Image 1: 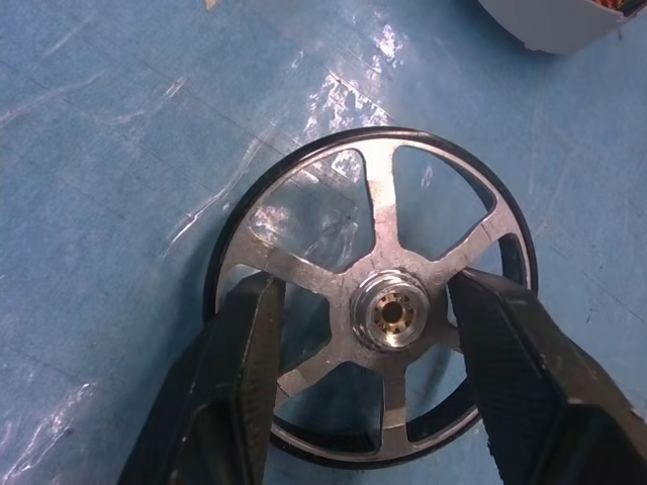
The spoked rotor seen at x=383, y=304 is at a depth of 9.4 centimeters.
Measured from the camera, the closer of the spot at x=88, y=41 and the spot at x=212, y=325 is the spot at x=212, y=325.
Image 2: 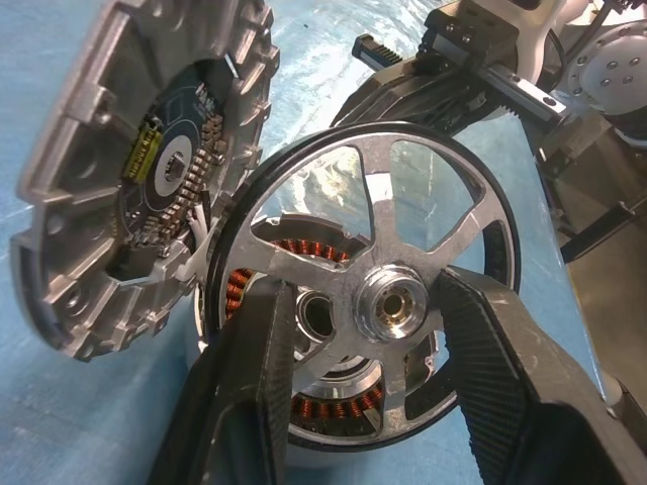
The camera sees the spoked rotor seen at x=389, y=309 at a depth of 9.9 centimeters.
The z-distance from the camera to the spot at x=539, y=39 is 18.5 centimeters.
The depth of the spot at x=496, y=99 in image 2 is 18.0 centimeters.
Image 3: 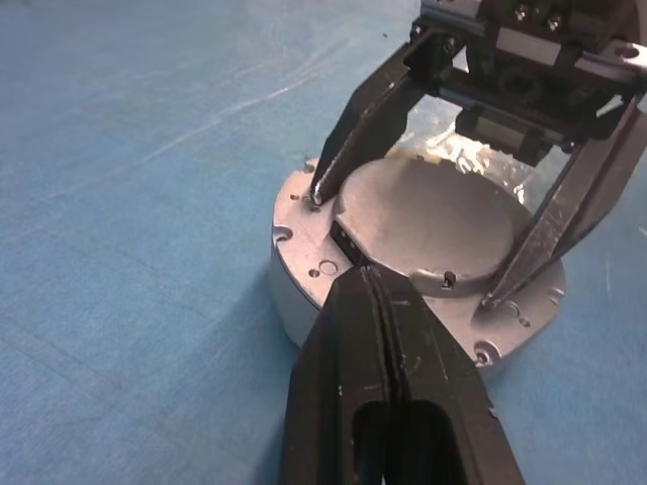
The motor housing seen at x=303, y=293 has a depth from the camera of 10.4 centimeters.
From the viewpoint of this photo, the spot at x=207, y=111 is 24.4 centimeters away.
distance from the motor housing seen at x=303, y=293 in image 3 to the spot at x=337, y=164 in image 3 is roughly 4.4 centimeters
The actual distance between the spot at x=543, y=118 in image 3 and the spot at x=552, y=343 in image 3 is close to 8.3 centimeters.
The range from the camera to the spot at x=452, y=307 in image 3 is 10.3 centimeters.
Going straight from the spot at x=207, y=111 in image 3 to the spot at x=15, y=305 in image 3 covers 15.6 centimeters.
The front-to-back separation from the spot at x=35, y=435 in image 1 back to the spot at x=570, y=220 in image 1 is 7.0 centimeters.
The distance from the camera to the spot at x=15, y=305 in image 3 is 13.0 centimeters.
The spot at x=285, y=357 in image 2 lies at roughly 7.9 centimeters from the camera.
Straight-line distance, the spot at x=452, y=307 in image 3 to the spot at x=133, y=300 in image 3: 10.5 centimeters.
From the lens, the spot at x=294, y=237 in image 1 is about 12.4 centimeters away.
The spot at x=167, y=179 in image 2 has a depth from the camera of 9.8 centimeters.
